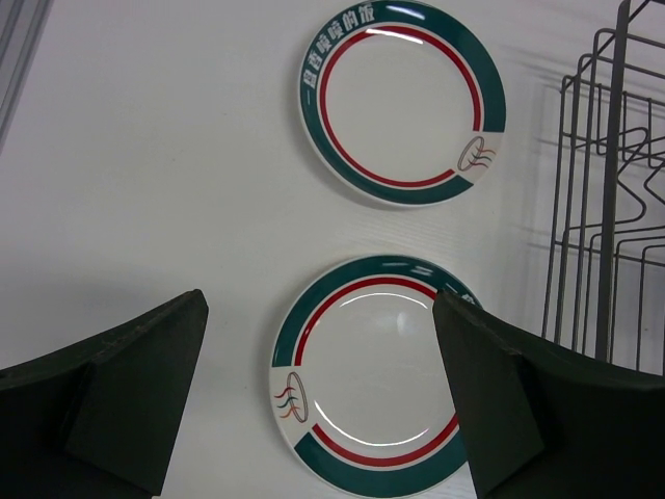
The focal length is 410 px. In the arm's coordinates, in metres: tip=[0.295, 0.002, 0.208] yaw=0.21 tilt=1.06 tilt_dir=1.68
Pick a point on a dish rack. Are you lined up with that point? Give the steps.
Dish rack: pixel (585, 293)
Going straight down, the gripper lands at: (284, 313)
Offset right in the image ≈ 0.291 m
Offset up in the image ≈ 0.019 m
Image right, in the arm's axes = (cos(yaw), sin(yaw)) = (cos(0.21), sin(0.21)) = (0.978, 0.208)
Image up, in the arm's axes = (-sin(yaw), cos(yaw)) = (-0.208, 0.978)
Move = offset right × image right + offset up × image up = 0.291 × (0.978, 0.208) + 0.019 × (-0.208, 0.978) = (0.281, 0.079) m
Target = tip + move = (0.295, 0.002) + (0.281, 0.079) = (0.576, 0.081) m
Distance to move = √(0.281² + 0.079²) = 0.292 m
Lined up (within 0.02 m)? 0.292 ≥ 0.02, so no
